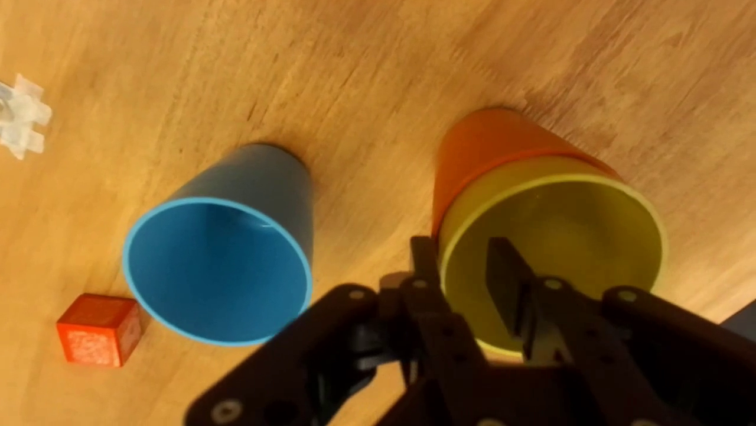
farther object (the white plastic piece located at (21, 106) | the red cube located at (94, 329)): The red cube.
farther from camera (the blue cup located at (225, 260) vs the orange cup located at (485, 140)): The blue cup.
